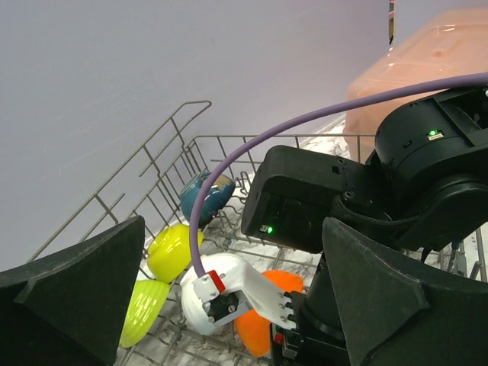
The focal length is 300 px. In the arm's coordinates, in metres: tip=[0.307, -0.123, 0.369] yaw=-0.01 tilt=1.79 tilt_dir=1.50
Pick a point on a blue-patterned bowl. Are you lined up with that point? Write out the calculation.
Blue-patterned bowl: at (221, 192)
Going straight down, the gripper lands at: (288, 353)
Error right in the picture ≈ -0.102 m
Error up in the picture ≈ 0.329 m
Picture right, in the arm's axes = (cos(yaw), sin(yaw)) = (cos(-0.01), sin(-0.01)) = (1.000, -0.010)
Picture up, in the arm's axes = (-sin(yaw), cos(yaw)) = (0.010, 1.000)
Move = error right × picture right + error up × picture up = -0.102 × (1.000, -0.010) + 0.329 × (0.010, 1.000) = (-0.099, 0.330) m
Target = tip + move = (0.307, -0.123) + (-0.099, 0.330) = (0.208, 0.207) m
Length of the move = √((-0.099)² + 0.330²) = 0.345 m
Lined up (within 0.02 m)? 0.345 ≥ 0.02, so no
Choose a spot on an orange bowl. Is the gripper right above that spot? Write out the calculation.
Orange bowl: at (253, 327)
Going straight down, the gripper lands at: (288, 353)
Error right in the picture ≈ -0.052 m
Error up in the picture ≈ 0.075 m
Picture right, in the arm's axes = (cos(yaw), sin(yaw)) = (cos(-0.01), sin(-0.01)) = (1.000, -0.010)
Picture up, in the arm's axes = (-sin(yaw), cos(yaw)) = (0.010, 1.000)
Move = error right × picture right + error up × picture up = -0.052 × (1.000, -0.010) + 0.075 × (0.010, 1.000) = (-0.051, 0.076) m
Target = tip + move = (0.307, -0.123) + (-0.051, 0.076) = (0.256, -0.047) m
Length of the move = √((-0.051)² + 0.076²) = 0.092 m
Lined up (within 0.02 m)? 0.092 ≥ 0.02, so no
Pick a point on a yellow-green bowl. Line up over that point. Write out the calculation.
Yellow-green bowl: at (149, 293)
Going straight down, the gripper lands at: (288, 353)
Error right in the picture ≈ -0.210 m
Error up in the picture ≈ 0.150 m
Picture right, in the arm's axes = (cos(yaw), sin(yaw)) = (cos(-0.01), sin(-0.01)) = (1.000, -0.010)
Picture up, in the arm's axes = (-sin(yaw), cos(yaw)) = (0.010, 1.000)
Move = error right × picture right + error up × picture up = -0.210 × (1.000, -0.010) + 0.150 × (0.010, 1.000) = (-0.208, 0.152) m
Target = tip + move = (0.307, -0.123) + (-0.208, 0.152) = (0.099, 0.029) m
Length of the move = √((-0.208)² + 0.152²) = 0.258 m
Lined up before moving (within 0.02 m)? 0.258 ≥ 0.02, so no
